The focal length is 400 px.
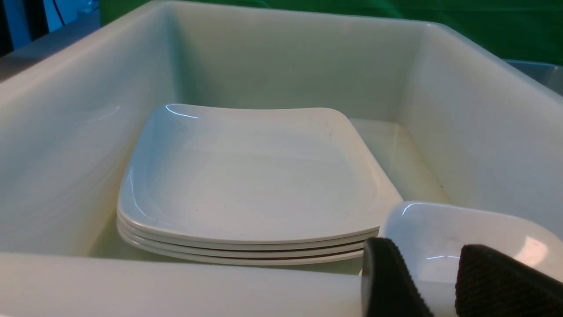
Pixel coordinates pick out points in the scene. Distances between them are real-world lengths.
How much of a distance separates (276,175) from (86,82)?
0.592 ft

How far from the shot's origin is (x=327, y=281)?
103 mm

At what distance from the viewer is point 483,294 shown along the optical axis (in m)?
0.10

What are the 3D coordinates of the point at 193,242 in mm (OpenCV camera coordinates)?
(-64, 57, 283)

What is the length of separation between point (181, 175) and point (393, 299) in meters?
0.31

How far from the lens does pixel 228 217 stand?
32.2cm

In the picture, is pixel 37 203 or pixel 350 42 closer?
pixel 37 203

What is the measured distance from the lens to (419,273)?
25.4cm

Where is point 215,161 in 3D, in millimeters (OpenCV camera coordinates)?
(-67, -2, 397)

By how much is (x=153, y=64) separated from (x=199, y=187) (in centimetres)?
19.3

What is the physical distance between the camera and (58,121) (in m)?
0.28

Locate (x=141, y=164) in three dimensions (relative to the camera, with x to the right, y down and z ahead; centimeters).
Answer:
(-12.9, 0.1, 36.3)

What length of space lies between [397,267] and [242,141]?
13.90 inches

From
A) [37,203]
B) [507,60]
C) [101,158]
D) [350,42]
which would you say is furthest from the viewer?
[507,60]

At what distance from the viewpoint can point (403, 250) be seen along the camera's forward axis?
0.26 metres

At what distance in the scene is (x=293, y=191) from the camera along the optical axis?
36.3cm

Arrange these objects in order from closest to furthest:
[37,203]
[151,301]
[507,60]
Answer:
1. [151,301]
2. [37,203]
3. [507,60]

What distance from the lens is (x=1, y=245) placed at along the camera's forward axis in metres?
0.22

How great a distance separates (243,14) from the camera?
51.6 cm

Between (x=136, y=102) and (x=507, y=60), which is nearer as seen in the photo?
(x=136, y=102)

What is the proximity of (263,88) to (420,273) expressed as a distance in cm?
37.3

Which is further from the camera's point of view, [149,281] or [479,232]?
[479,232]
